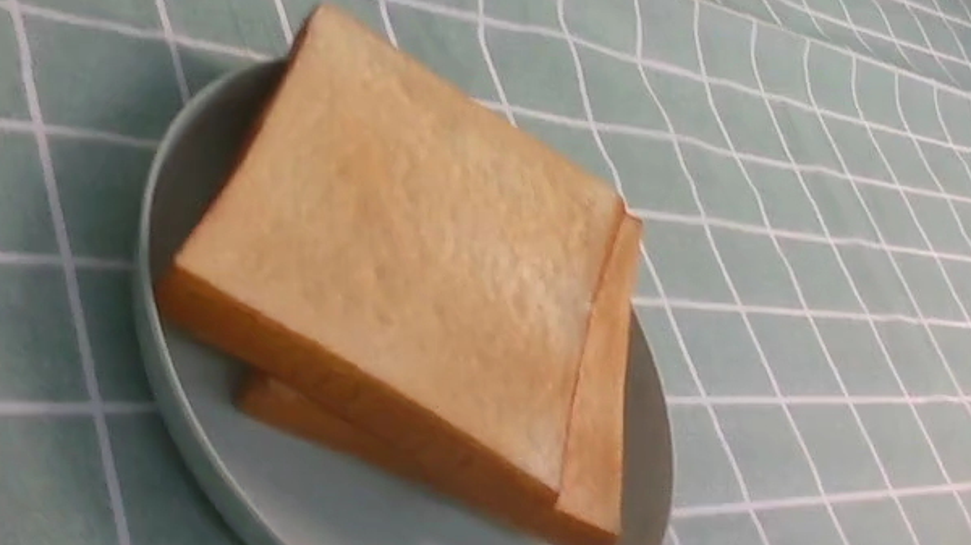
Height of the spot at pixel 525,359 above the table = 1.5 inches
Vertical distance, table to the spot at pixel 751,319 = 0.0 inches
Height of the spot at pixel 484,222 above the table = 1.6 inches
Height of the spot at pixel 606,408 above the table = 1.3 inches
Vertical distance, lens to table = 11.3 inches
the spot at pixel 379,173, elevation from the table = 1.5 inches
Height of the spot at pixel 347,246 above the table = 1.4 inches
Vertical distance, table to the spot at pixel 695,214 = 0.0 inches
